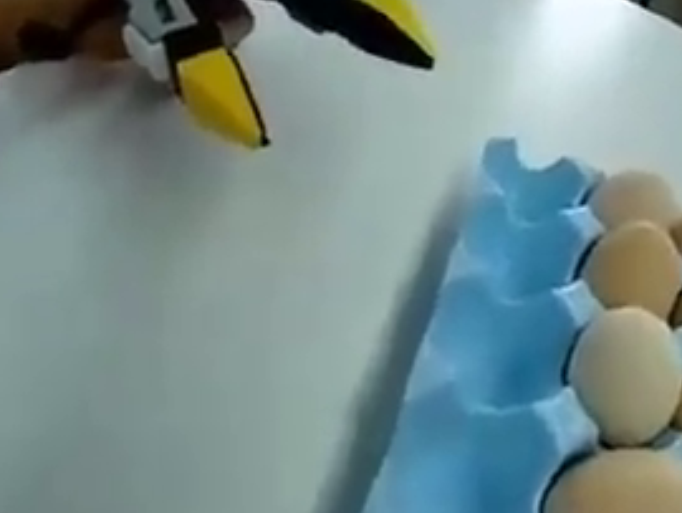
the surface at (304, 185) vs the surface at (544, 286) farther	the surface at (304, 185)
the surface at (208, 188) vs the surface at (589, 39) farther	the surface at (589, 39)
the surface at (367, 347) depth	20.0 cm
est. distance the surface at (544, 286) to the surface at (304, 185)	12.2 cm
